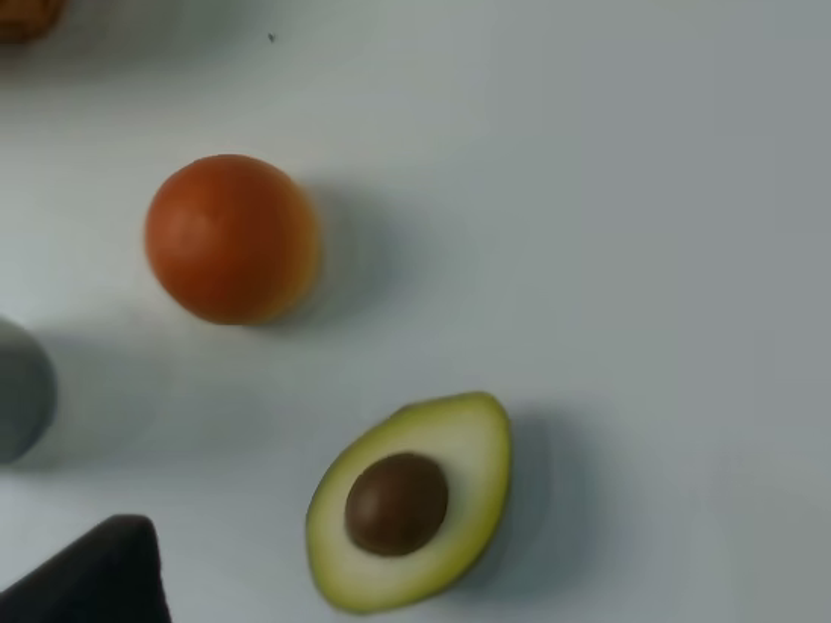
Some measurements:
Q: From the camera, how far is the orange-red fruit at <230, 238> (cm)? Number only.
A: 33.4
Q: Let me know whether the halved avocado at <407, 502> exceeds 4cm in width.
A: Yes
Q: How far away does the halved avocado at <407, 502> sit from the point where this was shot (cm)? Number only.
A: 31.9
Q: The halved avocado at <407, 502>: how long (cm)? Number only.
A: 9.0
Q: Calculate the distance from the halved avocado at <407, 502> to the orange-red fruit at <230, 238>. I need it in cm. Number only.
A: 11.4
